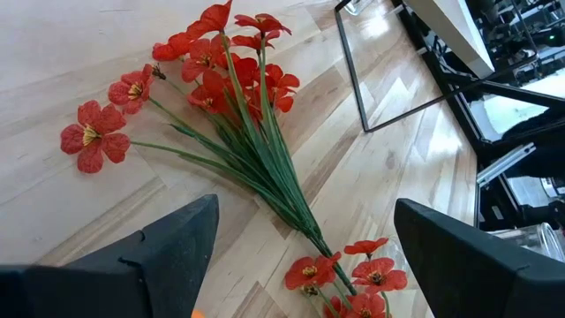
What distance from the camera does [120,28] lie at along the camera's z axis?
19.3 centimetres

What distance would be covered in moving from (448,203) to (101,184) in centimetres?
52.1

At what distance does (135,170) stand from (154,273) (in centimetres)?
12.5

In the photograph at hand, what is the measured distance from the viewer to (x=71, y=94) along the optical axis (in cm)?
16.1

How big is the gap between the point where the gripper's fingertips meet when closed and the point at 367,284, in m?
0.115

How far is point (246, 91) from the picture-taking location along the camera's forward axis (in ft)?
0.702

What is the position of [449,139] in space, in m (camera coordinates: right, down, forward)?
(0.355, -0.048, 0.611)

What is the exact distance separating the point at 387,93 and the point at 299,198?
30.8 cm

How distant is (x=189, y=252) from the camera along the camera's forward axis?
8.1 cm

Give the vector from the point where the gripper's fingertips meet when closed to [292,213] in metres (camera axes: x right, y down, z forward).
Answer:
(-0.004, 0.023, 0.122)

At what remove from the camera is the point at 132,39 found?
0.196 metres

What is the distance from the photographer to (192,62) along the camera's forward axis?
0.610 feet

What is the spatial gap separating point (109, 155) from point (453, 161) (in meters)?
0.619

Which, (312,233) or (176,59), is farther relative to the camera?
(312,233)

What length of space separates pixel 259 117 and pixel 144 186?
9.2cm

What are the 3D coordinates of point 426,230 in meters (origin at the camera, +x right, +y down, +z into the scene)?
(0.044, 0.021, 0.087)

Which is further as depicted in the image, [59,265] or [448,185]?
[448,185]

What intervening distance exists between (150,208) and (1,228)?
0.064 metres

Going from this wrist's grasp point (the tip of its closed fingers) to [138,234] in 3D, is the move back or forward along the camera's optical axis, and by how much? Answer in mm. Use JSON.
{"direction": "back", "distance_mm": 37}

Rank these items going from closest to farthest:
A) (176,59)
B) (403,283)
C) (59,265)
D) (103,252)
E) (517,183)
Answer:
1. (103,252)
2. (59,265)
3. (403,283)
4. (176,59)
5. (517,183)

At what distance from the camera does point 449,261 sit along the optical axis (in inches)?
3.05

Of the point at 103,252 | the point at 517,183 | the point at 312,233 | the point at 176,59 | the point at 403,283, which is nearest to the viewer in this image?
the point at 103,252

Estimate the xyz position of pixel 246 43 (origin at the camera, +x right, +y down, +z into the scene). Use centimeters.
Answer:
(-2.6, -8.1, 19.7)

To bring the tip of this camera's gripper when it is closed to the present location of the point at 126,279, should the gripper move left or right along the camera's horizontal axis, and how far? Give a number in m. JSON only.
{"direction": "left", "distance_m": 0.041}

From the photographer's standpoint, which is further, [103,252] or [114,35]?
[114,35]

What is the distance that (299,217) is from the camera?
0.234m

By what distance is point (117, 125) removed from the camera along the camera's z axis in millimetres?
152
